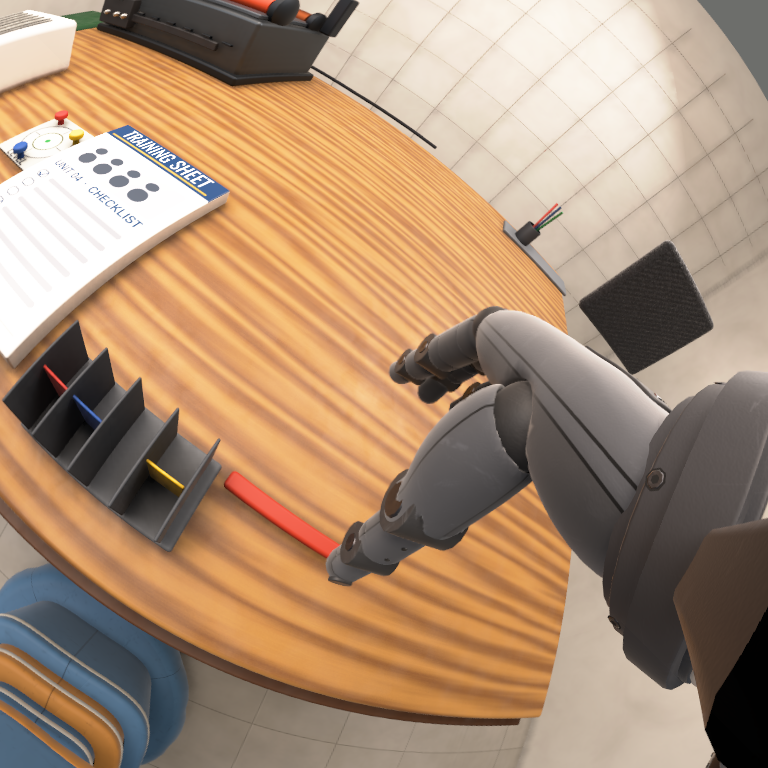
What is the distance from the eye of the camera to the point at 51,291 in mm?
260

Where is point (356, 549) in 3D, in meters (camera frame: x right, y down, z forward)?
(-0.010, 0.061, 0.119)

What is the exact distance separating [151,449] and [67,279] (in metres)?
0.25

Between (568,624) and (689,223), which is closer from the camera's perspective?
(568,624)

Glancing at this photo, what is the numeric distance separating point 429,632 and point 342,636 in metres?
0.13

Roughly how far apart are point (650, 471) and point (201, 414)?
0.39 meters

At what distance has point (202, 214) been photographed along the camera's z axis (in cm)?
45.3

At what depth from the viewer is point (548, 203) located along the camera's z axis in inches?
71.77

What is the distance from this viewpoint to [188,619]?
0.809ft

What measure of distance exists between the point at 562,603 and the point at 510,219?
84.43 inches

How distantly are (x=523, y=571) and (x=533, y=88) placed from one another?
2232 mm

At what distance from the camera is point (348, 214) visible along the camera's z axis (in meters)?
0.67

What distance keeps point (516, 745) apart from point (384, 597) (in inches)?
68.86

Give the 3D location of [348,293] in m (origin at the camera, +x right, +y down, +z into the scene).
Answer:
(-0.058, -0.149, 0.562)

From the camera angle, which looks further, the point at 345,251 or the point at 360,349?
the point at 345,251

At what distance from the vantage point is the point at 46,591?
1.355ft

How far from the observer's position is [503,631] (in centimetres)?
43.2

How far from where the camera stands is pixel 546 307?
3.541ft

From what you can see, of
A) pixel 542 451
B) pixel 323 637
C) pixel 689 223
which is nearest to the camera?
pixel 542 451

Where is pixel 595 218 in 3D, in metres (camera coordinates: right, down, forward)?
(1.334, -1.044, 1.760)

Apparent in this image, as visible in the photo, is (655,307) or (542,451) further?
(655,307)

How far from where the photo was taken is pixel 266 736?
0.63 metres

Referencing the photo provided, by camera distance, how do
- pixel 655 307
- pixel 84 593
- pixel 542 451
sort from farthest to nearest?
pixel 655 307 → pixel 84 593 → pixel 542 451
